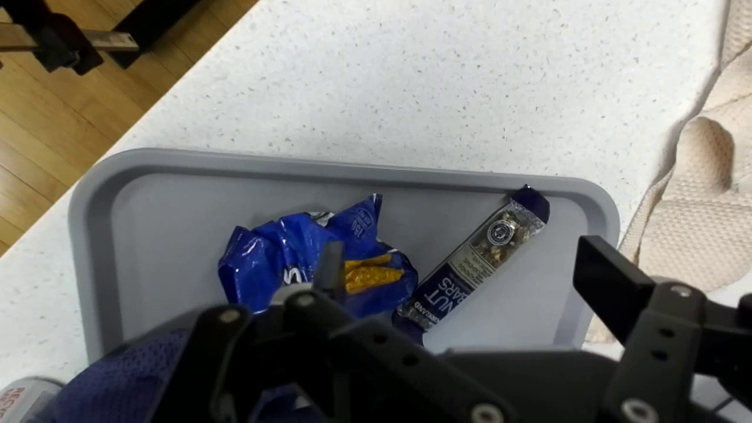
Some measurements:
Input: Where in 3D space is the nut bar, relative to the camera? Use the camera axes x forward, y left, z up and give the answer in cm.
Output: (33.8, -7.2, -4.2)
